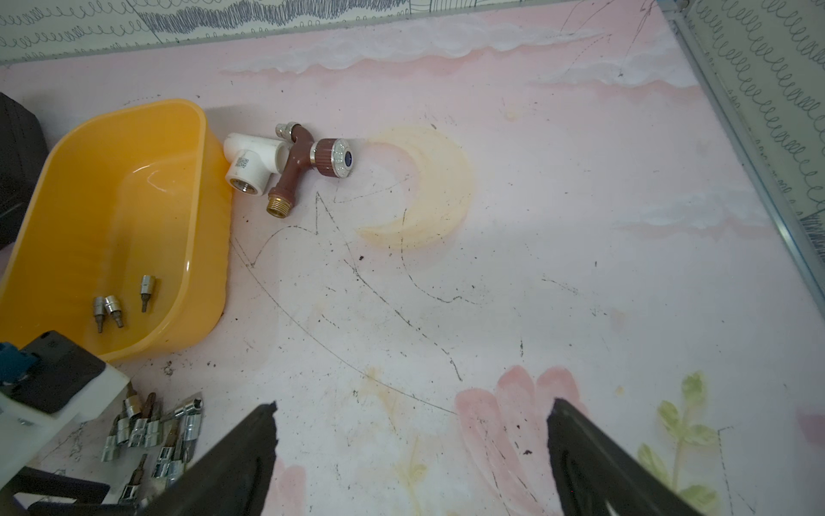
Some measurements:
1. How far left or right should I steer the arm to line up with the shallow yellow plastic storage box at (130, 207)?
1) 0.327m left
2) 0.327m right
1)
2. From the tips of the fingers, how far forward along the approach axis is the white pipe fitting?
1) 0.255m
2) 0.125m
1)
3. What is the forward (approach-axis) distance from the jaw tips to the shallow yellow plastic storage box?
1) 0.257m
2) 0.071m
3) 0.037m
4) 0.135m
1)
4. Am I supposed to move up or down in my camera frame to point at the white pipe fitting?
1) down
2) up
2)
5. Left of the end effector or right of it, where's the white pipe fitting?
1) right
2) left
2)
